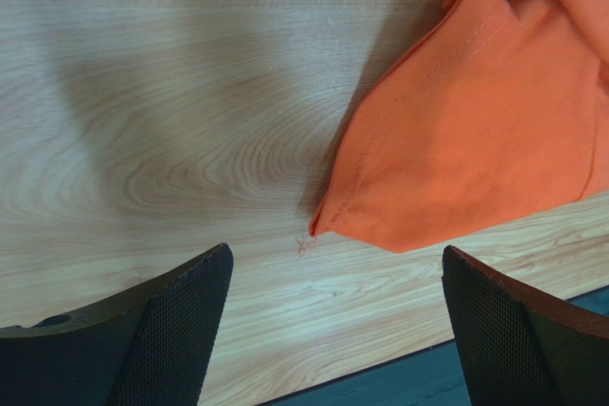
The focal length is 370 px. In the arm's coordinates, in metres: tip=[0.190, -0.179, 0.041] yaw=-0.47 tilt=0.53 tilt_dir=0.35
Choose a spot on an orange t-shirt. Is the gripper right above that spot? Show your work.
Orange t-shirt: pixel (472, 161)
Where the gripper would land: (308, 211)
Error right in the image ≈ 0.091 m
Error up in the image ≈ 0.016 m
Image right, in the arm's axes = (cos(yaw), sin(yaw)) = (cos(-0.47), sin(-0.47)) = (0.892, -0.453)
Image up, in the arm's axes = (-sin(yaw), cos(yaw)) = (0.453, 0.892)
Move = error right × image right + error up × image up = 0.091 × (0.892, -0.453) + 0.016 × (0.453, 0.892) = (0.088, -0.027) m
Goal = tip + move = (0.190, -0.179) + (0.088, -0.027) = (0.278, -0.206) m
Length of the move = √(0.088² + (-0.027)²) = 0.092 m
Lined up (within 0.02 m)? 0.092 ≥ 0.02, so no
